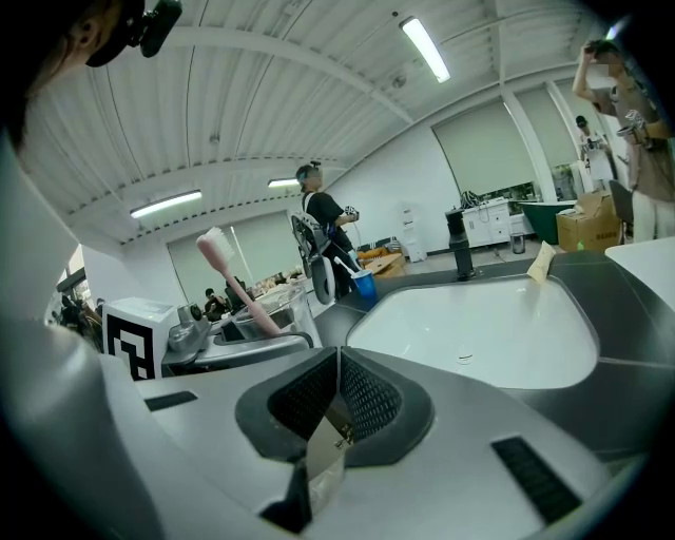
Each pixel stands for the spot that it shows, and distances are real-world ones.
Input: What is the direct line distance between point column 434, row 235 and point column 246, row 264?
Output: Around 4.70 m.
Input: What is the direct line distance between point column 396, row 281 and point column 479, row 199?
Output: Around 2.77 m.
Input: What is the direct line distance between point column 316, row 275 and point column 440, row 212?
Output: Around 2.94 m.
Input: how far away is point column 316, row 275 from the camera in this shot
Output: Around 1.54 m.
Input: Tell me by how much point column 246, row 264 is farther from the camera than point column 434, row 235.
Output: Around 0.86 m.
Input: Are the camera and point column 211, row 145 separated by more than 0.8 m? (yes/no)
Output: Yes.
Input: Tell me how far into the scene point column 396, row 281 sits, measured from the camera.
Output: Around 0.56 m.
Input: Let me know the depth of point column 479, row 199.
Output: Around 1.98 m.
